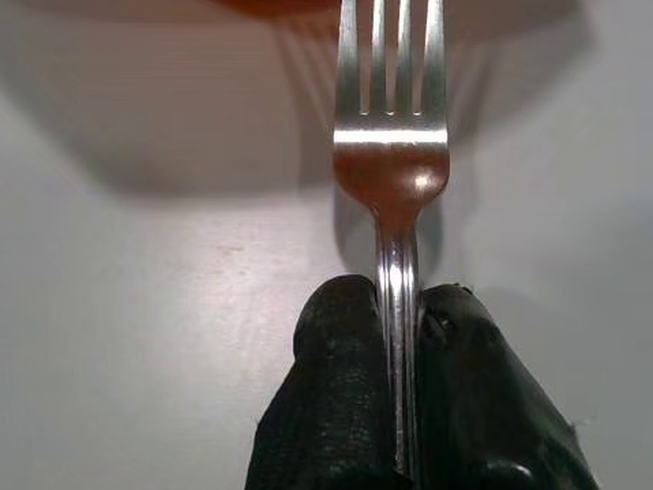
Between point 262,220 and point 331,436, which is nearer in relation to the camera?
point 331,436

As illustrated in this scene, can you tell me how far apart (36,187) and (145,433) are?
6.1 centimetres

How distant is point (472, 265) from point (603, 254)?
3.0 centimetres

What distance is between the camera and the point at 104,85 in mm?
139

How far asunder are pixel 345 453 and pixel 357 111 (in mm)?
79

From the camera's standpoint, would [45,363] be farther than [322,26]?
No

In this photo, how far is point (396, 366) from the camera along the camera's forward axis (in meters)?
0.09

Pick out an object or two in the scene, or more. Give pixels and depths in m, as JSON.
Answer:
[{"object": "fork", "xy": [391, 141], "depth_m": 0.116}]

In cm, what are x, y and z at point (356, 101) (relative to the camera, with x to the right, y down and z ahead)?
(0.7, -3.1, 12.0)

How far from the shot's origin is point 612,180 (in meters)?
0.12

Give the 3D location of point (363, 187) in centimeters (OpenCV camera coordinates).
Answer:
(0.8, -1.2, 11.4)

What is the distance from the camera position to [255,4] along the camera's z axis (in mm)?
155

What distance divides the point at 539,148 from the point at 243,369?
0.08m

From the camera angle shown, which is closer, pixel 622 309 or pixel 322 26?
pixel 622 309

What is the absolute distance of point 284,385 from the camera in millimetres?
77

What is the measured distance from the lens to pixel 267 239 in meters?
0.12

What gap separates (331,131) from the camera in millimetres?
130

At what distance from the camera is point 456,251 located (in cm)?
11.2
